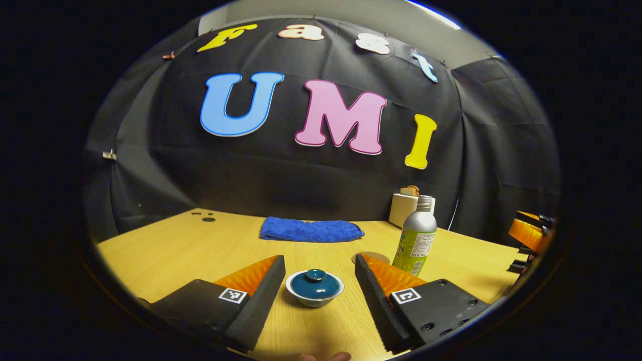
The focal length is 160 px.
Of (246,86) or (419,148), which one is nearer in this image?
(246,86)

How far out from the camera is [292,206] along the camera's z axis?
61.1cm

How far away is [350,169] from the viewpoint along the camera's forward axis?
61.1cm

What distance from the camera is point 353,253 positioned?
1.224 feet

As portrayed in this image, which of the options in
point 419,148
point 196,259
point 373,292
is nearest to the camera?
point 373,292

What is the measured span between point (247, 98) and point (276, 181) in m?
0.392

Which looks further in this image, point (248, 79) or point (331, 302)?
point (248, 79)

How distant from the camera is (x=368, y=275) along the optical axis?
10.1cm

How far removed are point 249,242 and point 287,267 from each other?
15.7 centimetres

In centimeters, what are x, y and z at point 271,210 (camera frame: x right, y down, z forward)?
(-19.8, 11.3, 60.5)

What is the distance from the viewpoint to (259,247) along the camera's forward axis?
0.360m

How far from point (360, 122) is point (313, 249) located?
53.7 centimetres

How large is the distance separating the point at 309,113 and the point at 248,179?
0.363 metres

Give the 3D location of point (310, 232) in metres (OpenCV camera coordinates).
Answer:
(-0.031, 0.163, 0.464)

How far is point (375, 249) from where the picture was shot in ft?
1.310

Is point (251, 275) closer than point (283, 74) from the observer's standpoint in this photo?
Yes

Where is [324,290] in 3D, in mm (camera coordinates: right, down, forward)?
(4, 151, 162)

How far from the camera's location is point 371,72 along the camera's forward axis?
0.539 meters

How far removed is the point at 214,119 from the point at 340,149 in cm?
51.0

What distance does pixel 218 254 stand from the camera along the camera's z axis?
27.2 cm

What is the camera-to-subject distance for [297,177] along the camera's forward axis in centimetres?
59.1

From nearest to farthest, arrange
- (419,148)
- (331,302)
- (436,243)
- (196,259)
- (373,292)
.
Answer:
(373,292) < (331,302) < (196,259) < (436,243) < (419,148)

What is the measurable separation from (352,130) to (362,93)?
206 millimetres
